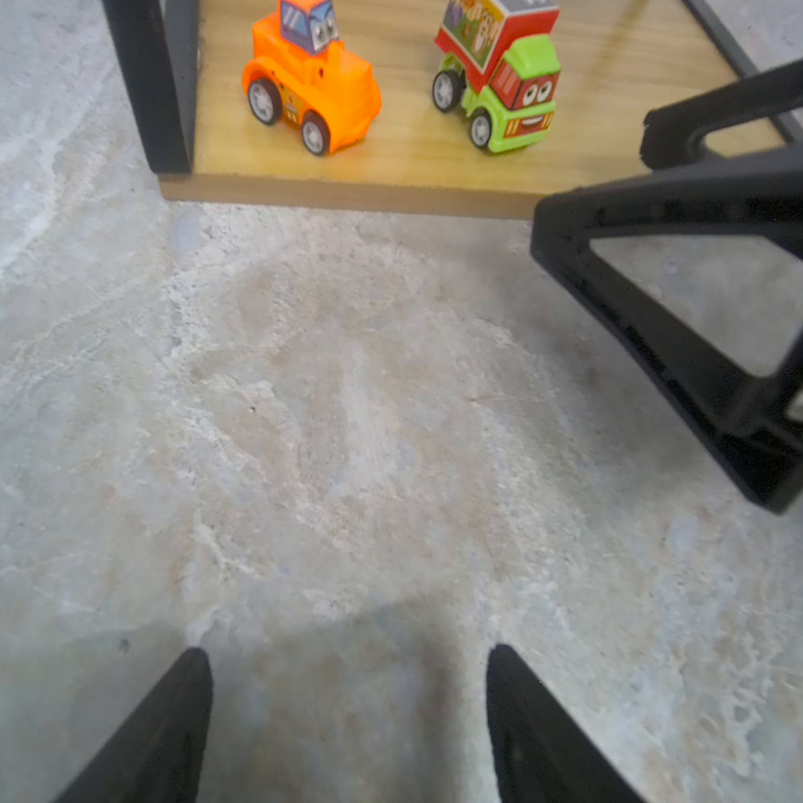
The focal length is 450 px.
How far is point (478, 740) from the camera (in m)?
0.104
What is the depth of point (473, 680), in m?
0.109
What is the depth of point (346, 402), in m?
0.135
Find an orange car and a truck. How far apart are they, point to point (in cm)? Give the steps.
Orange car: at (308, 81), depth ≈ 14.8 cm
Truck: at (500, 68), depth ≈ 16.0 cm
Difference in the image plane ≈ 6.8 cm
Depth difference = 16.0 - 14.8 = 1.2 cm
Straight-line distance = √(difference in the image plane² + depth difference²) = √(6.8² + 1.2²) = 6.9 cm
